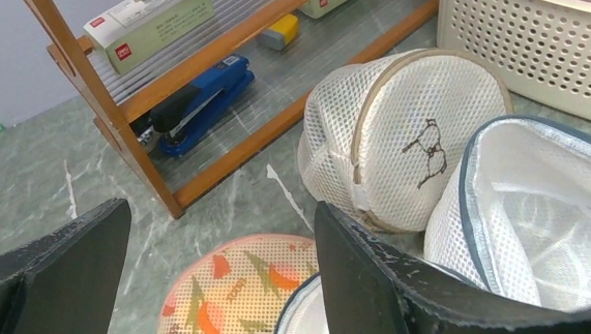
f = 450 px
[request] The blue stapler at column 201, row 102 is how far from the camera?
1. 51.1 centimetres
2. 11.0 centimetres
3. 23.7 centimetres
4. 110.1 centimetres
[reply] 1. 51.1 centimetres
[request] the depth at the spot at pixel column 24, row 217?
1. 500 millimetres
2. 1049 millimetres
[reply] 1. 500 millimetres
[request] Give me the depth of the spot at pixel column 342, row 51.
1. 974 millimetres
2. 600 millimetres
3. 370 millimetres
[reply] 2. 600 millimetres
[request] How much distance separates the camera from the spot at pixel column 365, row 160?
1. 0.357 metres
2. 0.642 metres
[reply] 1. 0.357 metres
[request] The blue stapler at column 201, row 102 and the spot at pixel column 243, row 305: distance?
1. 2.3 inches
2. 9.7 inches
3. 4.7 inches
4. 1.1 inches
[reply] 2. 9.7 inches
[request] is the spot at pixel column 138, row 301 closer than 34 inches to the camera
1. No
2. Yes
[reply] 2. Yes
